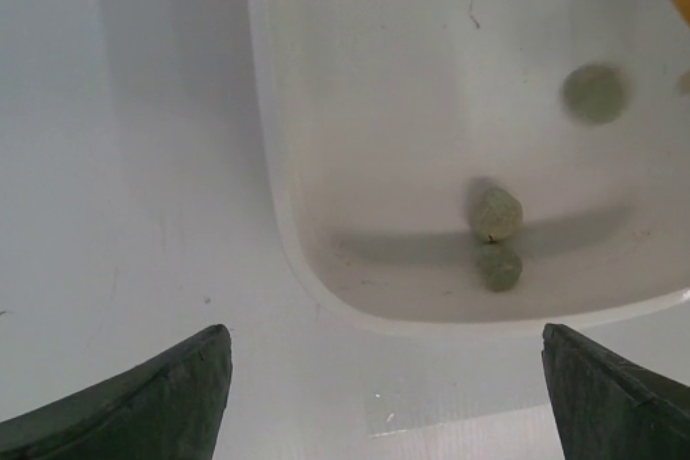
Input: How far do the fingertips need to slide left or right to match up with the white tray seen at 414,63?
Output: Right 0.017 m.
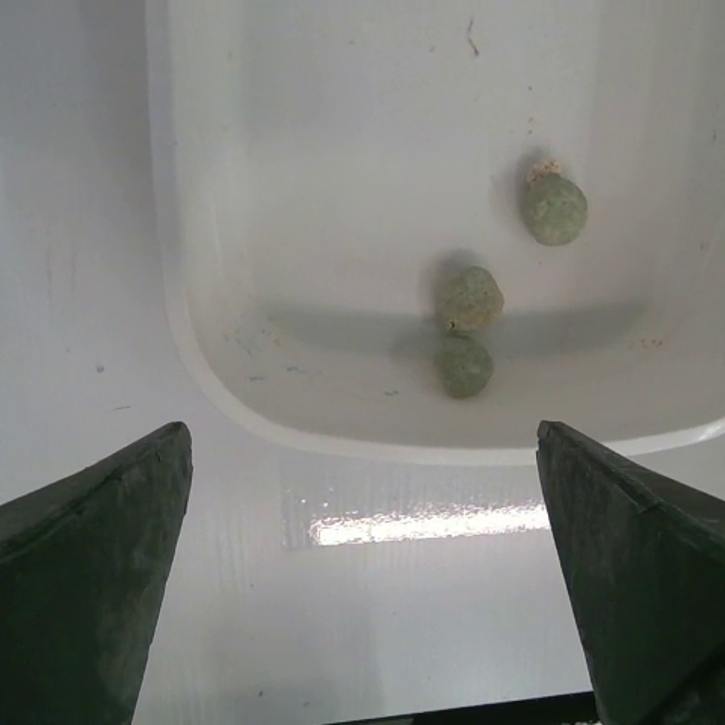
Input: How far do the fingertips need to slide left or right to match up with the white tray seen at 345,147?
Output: Left 0.010 m.
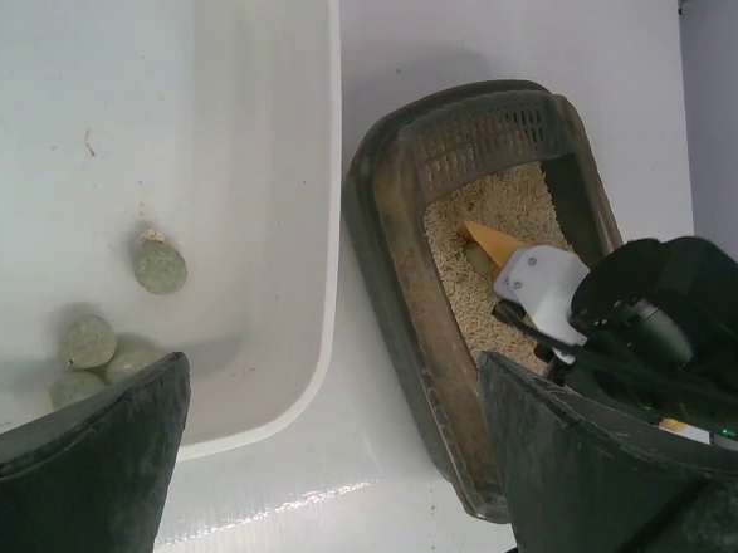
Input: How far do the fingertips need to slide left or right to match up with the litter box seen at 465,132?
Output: Right 0.102 m.
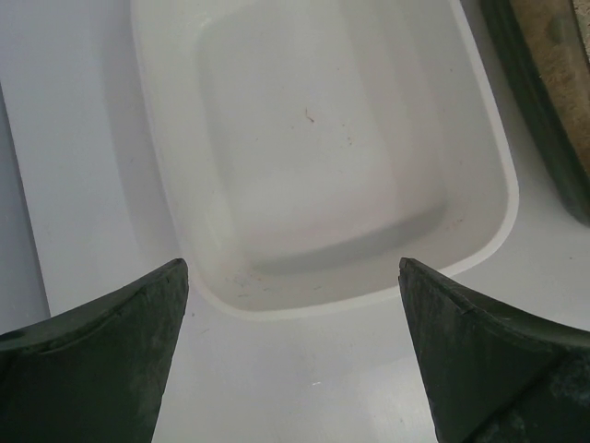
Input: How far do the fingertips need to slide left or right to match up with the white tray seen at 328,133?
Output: Right 0.035 m.
